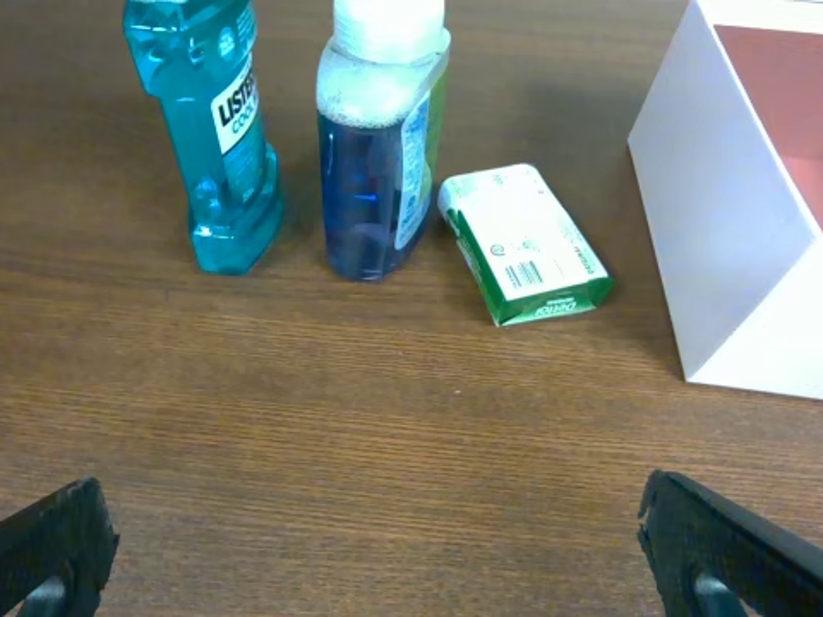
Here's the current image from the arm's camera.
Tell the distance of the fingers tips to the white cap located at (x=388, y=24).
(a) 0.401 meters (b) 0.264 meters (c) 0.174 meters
(c) 0.174 meters

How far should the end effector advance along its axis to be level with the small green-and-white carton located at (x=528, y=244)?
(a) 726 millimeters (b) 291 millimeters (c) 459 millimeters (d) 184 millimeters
(d) 184 millimeters

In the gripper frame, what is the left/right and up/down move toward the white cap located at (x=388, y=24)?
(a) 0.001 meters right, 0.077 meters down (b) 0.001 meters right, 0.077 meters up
(b) 0.001 meters right, 0.077 meters up

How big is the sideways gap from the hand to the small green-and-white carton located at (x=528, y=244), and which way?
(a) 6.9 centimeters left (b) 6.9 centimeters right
(b) 6.9 centimeters right

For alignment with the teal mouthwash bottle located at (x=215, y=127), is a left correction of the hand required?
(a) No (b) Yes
(b) Yes

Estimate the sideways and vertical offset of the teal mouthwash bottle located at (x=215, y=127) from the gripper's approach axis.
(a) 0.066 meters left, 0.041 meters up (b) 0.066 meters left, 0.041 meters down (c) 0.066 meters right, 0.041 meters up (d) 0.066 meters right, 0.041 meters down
(a) 0.066 meters left, 0.041 meters up

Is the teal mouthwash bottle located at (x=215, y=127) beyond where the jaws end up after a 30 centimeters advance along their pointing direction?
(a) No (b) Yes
(a) No

